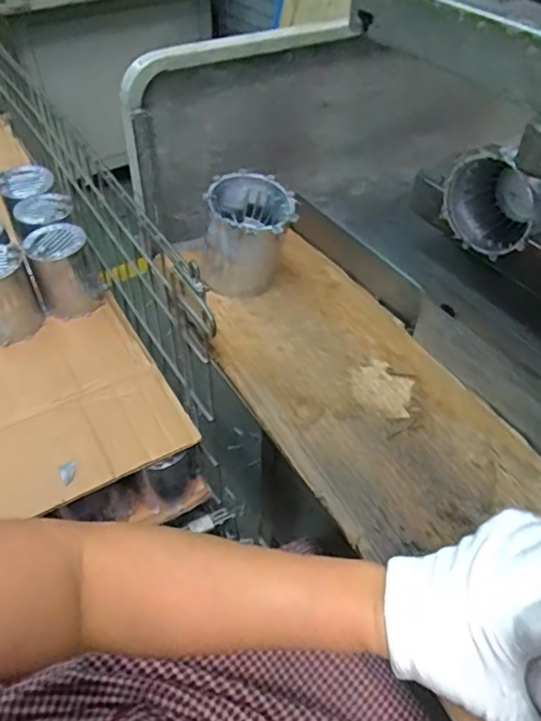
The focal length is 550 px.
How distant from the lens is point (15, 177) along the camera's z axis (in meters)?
0.903

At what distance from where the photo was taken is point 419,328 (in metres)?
0.587

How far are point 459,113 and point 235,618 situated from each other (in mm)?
782

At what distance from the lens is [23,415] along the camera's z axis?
712mm

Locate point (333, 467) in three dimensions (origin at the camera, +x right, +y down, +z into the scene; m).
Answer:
(0.057, 0.096, 0.498)

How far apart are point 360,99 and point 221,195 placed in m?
0.277

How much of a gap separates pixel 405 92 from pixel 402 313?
1.164ft

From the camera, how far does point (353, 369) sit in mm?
576

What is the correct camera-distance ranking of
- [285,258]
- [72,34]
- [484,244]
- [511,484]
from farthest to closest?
1. [72,34]
2. [285,258]
3. [484,244]
4. [511,484]

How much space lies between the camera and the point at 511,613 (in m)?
0.292

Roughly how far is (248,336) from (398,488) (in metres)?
0.227

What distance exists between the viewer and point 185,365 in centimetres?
64.4

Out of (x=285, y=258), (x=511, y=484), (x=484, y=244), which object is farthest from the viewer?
(x=285, y=258)

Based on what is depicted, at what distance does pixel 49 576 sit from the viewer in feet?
1.011

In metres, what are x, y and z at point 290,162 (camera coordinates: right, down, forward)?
(0.028, -0.275, 0.771)

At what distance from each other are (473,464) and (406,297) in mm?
205

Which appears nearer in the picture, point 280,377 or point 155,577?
point 155,577

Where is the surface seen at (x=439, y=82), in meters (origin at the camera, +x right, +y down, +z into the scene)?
(0.237, -0.392, 0.781)

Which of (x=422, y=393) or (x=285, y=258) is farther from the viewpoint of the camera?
(x=285, y=258)

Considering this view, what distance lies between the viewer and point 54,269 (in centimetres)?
77.9

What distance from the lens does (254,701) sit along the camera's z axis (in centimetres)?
47.4

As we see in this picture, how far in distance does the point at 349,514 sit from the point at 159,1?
1.828 m

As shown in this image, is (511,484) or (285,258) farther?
(285,258)
